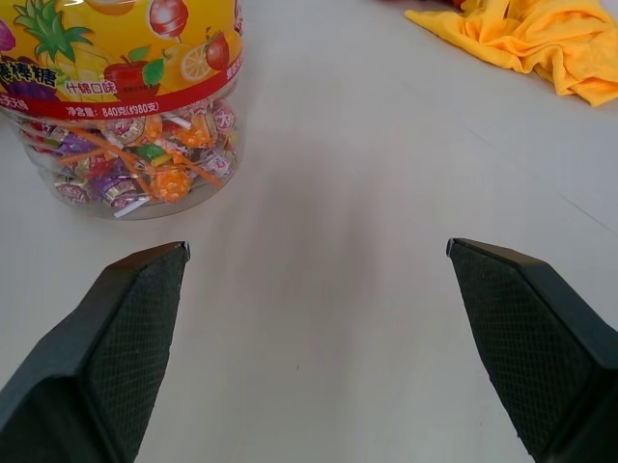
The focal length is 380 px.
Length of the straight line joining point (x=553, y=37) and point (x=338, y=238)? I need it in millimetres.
Around 381 millimetres
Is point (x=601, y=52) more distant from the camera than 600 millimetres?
No
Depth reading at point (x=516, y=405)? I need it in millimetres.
Around 72 millimetres
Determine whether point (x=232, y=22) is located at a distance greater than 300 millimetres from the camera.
No
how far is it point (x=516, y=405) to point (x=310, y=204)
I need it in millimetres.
Around 198 millimetres
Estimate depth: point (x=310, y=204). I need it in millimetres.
Around 260 millimetres
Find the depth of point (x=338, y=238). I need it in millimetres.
Around 243 millimetres
